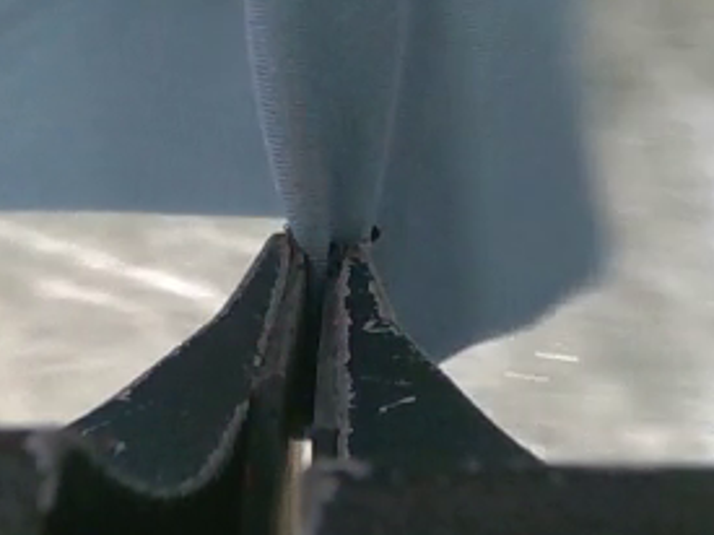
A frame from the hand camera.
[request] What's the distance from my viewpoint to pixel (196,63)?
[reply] Around 0.308 meters.
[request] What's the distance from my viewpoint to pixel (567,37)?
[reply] Around 0.289 meters.
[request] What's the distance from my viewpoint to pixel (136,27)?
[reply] Around 0.310 meters.
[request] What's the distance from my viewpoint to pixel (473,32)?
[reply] Around 0.284 meters.
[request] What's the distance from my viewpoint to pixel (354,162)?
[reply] Around 0.160 meters.
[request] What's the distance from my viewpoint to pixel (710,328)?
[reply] Around 0.297 meters.
